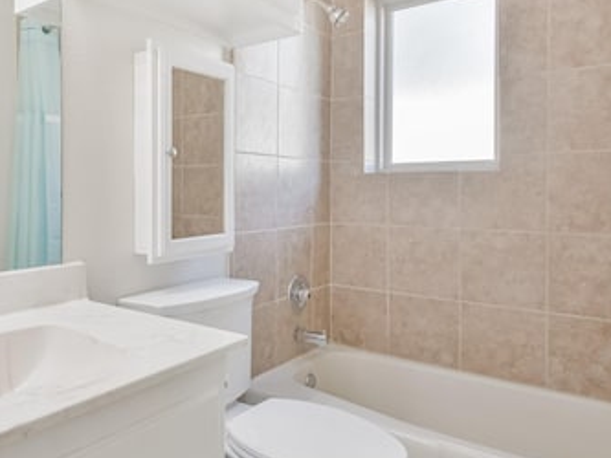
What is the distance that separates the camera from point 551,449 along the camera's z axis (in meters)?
1.97

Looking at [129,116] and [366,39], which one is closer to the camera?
[129,116]

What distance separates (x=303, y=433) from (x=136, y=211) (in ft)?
2.45

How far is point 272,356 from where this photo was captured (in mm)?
1999

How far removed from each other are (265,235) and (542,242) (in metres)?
1.01

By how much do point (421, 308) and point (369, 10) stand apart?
132 cm

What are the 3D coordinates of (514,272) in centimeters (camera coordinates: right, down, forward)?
(76, 15, 205)

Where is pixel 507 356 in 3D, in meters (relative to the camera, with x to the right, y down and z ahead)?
(0.73, 0.47, 2.07)

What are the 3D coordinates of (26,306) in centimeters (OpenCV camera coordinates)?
(-63, 18, 105)

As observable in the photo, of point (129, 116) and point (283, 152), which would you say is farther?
point (283, 152)

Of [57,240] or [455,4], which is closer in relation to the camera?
[57,240]

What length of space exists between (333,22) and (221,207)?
108 cm

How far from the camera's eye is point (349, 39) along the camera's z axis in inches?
88.8

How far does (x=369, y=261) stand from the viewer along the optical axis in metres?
2.29

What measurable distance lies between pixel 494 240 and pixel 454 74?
28.2 inches

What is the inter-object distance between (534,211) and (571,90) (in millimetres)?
446

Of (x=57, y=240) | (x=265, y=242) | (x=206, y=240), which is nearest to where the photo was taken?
(x=57, y=240)

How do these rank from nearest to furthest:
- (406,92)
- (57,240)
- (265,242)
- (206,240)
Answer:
(57,240) < (206,240) < (265,242) < (406,92)

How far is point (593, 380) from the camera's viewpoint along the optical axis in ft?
6.44

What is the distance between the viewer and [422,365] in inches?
85.5

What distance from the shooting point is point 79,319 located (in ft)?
3.26

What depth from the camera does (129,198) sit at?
133 centimetres

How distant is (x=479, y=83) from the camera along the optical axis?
7.07ft
